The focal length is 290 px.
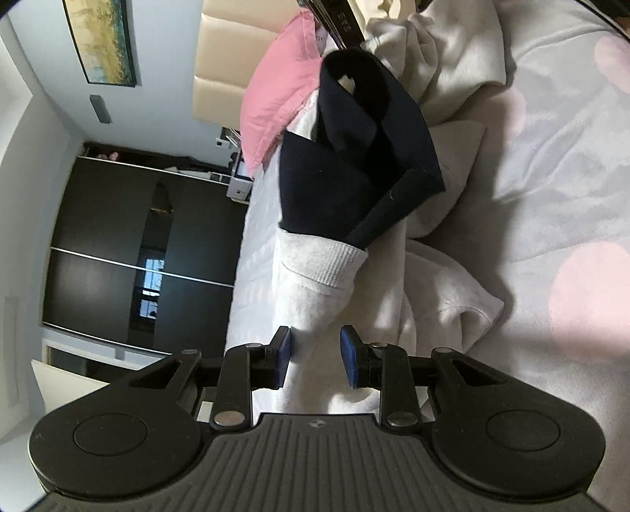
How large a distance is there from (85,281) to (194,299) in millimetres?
1105

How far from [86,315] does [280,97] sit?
252.0 centimetres

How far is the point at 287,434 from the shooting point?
5.5 cm

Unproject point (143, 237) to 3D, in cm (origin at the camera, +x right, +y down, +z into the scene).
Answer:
(-155.9, -21.2, 231.2)

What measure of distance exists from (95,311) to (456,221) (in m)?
2.871

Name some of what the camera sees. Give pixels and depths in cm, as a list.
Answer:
- dark wardrobe [137, 244]: 229.0 cm

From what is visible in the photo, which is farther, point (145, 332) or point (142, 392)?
point (145, 332)

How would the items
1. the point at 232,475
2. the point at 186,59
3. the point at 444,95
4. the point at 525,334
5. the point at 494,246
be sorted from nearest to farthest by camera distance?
the point at 232,475 → the point at 525,334 → the point at 494,246 → the point at 444,95 → the point at 186,59

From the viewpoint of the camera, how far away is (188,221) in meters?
2.481

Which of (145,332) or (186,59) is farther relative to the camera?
(145,332)

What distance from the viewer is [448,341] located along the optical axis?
15.4cm

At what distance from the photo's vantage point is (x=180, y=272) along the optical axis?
2432 mm

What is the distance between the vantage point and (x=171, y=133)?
6.845 ft

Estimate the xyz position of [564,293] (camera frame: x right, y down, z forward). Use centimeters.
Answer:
(13.6, 1.8, 11.6)

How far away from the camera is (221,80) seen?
1324 millimetres

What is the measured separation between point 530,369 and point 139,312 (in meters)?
2.765

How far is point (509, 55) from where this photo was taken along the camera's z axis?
0.162 meters

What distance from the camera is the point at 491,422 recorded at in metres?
0.050
